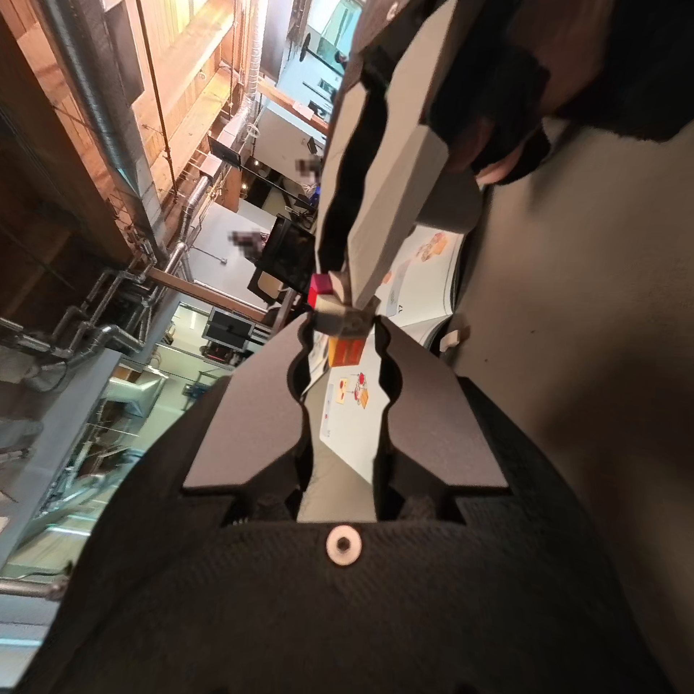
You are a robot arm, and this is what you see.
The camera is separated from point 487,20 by 85 mm.
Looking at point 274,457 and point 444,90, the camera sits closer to point 274,457.
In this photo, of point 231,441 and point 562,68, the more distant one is point 562,68.
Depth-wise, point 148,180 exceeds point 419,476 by 3386 mm.
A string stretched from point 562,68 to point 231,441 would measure 193 mm.
